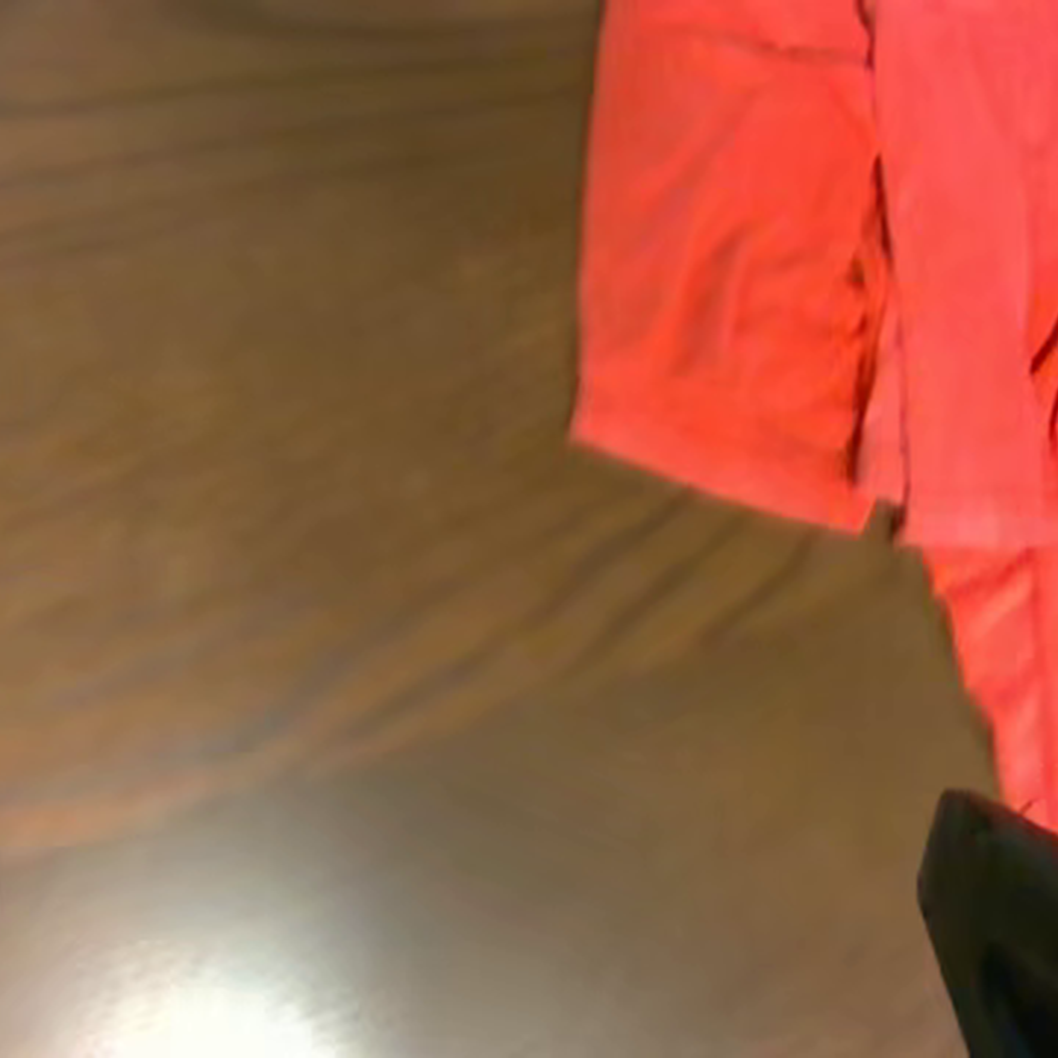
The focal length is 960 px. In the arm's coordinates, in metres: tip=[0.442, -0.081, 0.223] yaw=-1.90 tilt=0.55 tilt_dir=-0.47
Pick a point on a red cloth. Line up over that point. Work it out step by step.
Red cloth: pixel (953, 307)
Where the gripper would land: (388, 706)
Offset right in the picture ≈ 0.201 m
Offset up in the picture ≈ 0.143 m
Picture right, in the arm's axes = (cos(yaw), sin(yaw)) = (cos(-1.90), sin(-1.90)) = (-0.323, -0.946)
Picture up, in the arm's axes = (-sin(yaw), cos(yaw)) = (0.946, -0.323)
Move = offset right × picture right + offset up × picture up = 0.201 × (-0.323, -0.946) + 0.143 × (0.946, -0.323) = (0.070, -0.236) m
Goal = tip + move = (0.442, -0.081) + (0.070, -0.236) = (0.512, -0.317) m
Distance to move = √(0.070² + (-0.236)²) = 0.246 m
Lined up before moving (within 0.02 m)? 0.246 ≥ 0.02, so no
